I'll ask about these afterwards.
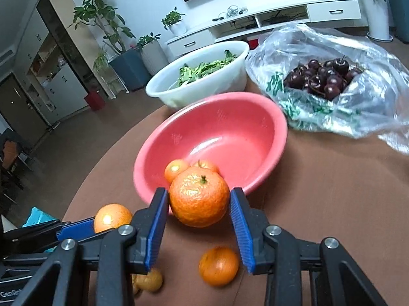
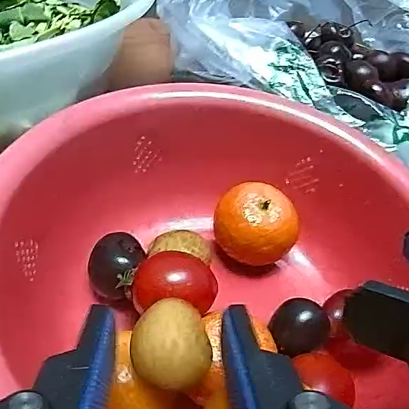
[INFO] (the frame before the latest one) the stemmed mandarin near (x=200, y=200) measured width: 0.04 metres
